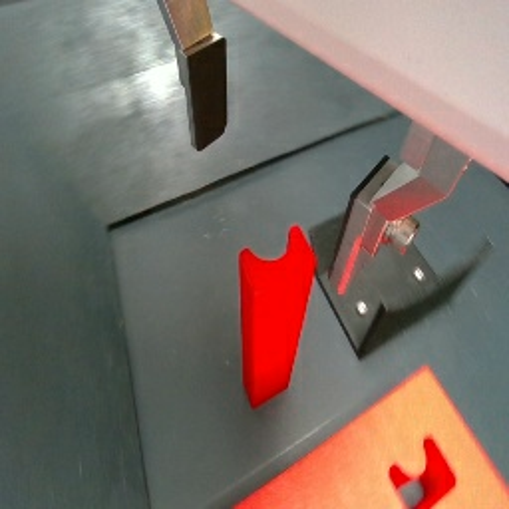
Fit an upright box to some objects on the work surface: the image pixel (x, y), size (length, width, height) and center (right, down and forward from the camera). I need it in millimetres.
- red plastic block: [275, 295]; [41, 23, 150]; [11, 49, 229] mm

